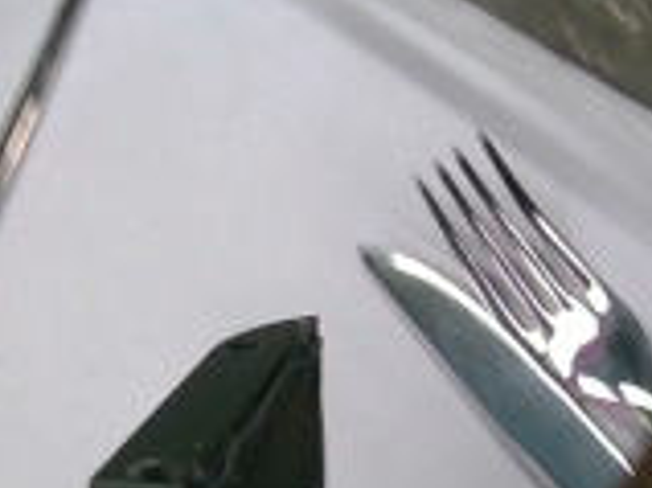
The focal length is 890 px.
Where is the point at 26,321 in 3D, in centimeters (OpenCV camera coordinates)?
(-6.7, 1.9, 22.2)

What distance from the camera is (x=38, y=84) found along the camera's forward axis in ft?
0.875

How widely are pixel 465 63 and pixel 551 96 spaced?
0.025 meters

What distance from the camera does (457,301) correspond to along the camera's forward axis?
194mm

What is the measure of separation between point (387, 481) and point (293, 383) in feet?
0.314

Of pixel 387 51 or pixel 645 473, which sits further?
pixel 387 51

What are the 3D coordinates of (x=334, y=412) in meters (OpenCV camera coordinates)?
(0.002, 0.035, 0.189)

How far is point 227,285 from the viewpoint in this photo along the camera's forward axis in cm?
21.3

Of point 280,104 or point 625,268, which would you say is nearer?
point 625,268

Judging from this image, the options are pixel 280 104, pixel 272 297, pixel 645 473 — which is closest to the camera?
pixel 645 473

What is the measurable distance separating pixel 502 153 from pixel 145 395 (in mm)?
98

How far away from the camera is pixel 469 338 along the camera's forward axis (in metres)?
0.188

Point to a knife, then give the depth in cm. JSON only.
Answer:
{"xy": [518, 416], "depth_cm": 17.5}

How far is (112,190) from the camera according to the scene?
0.239 metres

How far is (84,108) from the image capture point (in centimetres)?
25.7

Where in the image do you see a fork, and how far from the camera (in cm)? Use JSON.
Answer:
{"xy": [559, 301], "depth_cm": 18.7}

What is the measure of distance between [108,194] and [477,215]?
94 millimetres

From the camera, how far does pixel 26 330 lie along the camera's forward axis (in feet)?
0.726

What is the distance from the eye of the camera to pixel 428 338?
19.1 centimetres
